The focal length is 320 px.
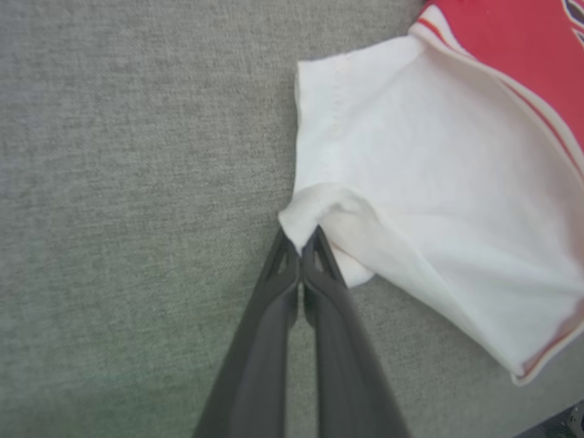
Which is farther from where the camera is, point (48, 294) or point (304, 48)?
point (304, 48)

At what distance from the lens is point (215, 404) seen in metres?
0.055

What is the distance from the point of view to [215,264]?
0.331 ft

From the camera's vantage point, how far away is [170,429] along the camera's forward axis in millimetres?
99

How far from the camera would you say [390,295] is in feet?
0.394

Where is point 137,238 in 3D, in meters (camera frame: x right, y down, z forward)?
(-0.047, 0.006, 0.094)

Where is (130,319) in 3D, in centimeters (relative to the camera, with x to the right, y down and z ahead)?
(-4.9, 3.0, 9.4)

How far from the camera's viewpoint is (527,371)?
0.416 feet

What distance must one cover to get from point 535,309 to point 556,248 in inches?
1.03

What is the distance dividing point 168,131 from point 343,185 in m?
0.057

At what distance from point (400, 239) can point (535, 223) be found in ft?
0.211

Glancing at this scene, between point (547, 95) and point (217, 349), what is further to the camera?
point (547, 95)

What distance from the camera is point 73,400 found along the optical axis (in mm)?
90

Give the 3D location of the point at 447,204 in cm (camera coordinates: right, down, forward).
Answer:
(5.8, -0.5, 11.9)

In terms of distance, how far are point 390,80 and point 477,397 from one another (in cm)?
13.7

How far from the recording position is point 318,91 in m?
0.102

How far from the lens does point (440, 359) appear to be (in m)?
0.129

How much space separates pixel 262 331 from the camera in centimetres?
6.7

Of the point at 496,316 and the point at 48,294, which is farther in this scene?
the point at 496,316

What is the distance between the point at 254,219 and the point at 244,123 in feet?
0.105

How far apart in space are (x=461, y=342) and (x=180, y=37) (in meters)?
0.157
